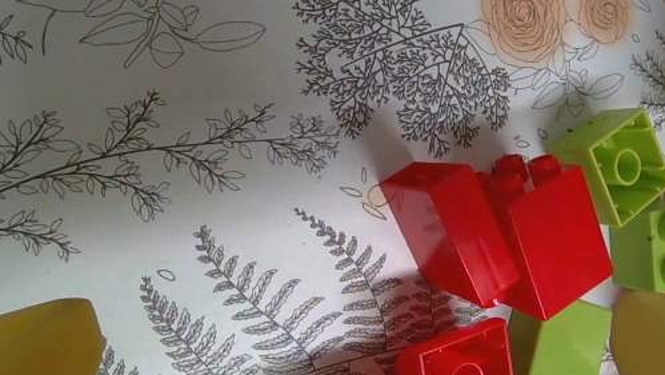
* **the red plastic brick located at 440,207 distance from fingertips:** 56 millimeters
